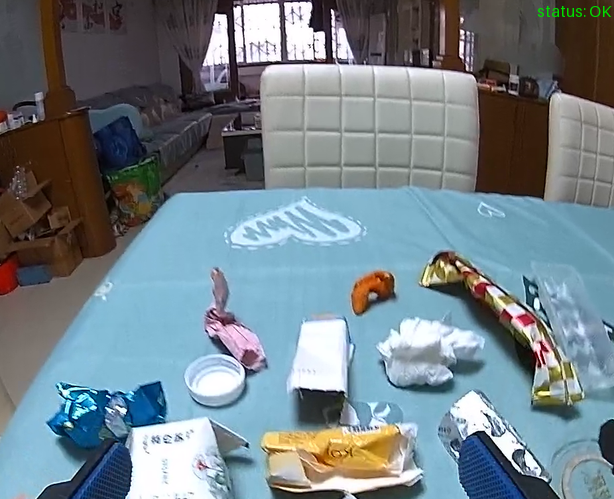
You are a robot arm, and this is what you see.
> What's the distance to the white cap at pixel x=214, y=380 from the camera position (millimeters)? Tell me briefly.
Maybe 266 mm.
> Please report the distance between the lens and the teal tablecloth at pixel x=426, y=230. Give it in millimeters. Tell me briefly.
Maybe 497 mm.
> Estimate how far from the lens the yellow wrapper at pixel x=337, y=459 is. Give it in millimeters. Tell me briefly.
194 mm or so.
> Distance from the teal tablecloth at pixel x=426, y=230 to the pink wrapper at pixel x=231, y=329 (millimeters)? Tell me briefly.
Around 300 mm.
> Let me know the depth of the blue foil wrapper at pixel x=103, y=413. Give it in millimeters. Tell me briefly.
I'd say 209 mm.
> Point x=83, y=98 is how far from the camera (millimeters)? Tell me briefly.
Estimated at 3353 mm.
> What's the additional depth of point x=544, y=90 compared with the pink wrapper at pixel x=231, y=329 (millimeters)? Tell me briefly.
Just about 1597 mm.
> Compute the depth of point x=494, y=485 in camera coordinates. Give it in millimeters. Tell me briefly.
Close to 83 mm.
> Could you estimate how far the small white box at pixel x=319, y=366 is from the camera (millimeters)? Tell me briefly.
241 mm or so.
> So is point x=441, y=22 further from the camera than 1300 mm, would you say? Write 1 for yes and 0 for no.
1
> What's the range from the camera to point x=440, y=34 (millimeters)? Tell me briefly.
Roughly 1832 mm from the viewpoint.
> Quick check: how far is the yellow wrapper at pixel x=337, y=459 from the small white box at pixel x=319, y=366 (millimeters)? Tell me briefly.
Approximately 61 mm.
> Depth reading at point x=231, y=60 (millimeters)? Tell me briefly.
5358 mm from the camera.
